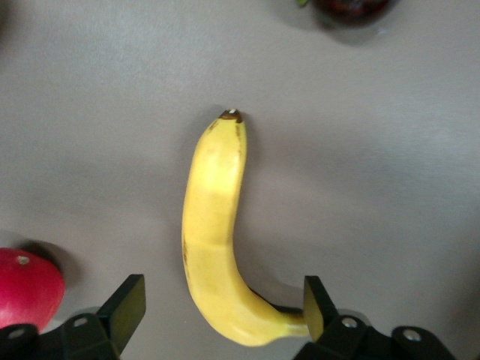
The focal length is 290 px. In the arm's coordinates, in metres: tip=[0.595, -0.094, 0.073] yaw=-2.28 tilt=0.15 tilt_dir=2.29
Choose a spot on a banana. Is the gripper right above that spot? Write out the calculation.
Banana: pixel (218, 233)
Going straight down, the gripper lands at: (229, 256)
Gap right in the picture ≈ -0.006 m
Gap up in the picture ≈ 0.020 m
Picture right, in the arm's axes = (cos(yaw), sin(yaw)) = (cos(-2.28), sin(-2.28)) = (-0.651, -0.759)
Picture up, in the arm's axes = (-sin(yaw), cos(yaw)) = (0.759, -0.651)
Move = gap right * picture right + gap up * picture up = -0.006 * (-0.651, -0.759) + 0.020 * (0.759, -0.651) = (0.019, -0.008) m
Goal = tip + move = (0.595, -0.094) + (0.019, -0.008) = (0.614, -0.102) m
Distance to move = sqrt(0.019^2 + (-0.008)^2) = 0.021 m
Lined up (within 0.02 m)? 0.021 >= 0.02, so no
